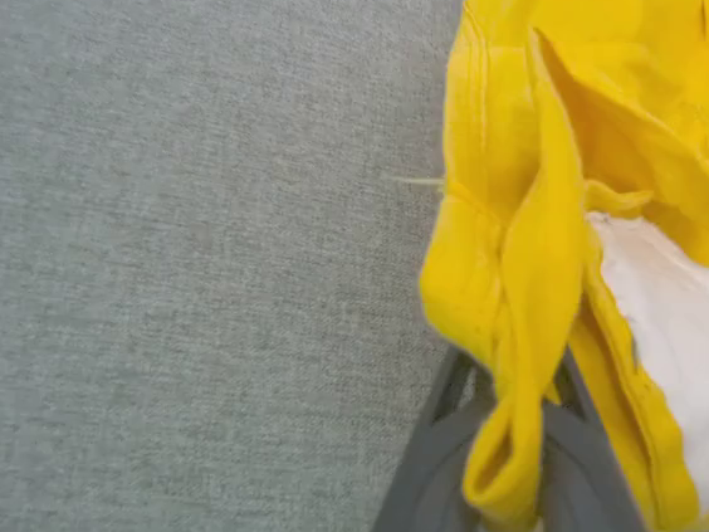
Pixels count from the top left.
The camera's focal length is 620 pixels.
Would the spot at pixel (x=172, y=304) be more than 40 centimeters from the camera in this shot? No.
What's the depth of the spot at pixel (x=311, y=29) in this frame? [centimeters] ~21.6 centimeters.
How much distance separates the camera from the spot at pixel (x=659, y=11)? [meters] ~0.229 meters.
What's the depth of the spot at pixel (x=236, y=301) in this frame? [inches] ~6.6 inches.
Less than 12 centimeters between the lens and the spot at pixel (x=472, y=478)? Yes.
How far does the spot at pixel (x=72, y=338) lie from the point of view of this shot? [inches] ~6.3 inches.
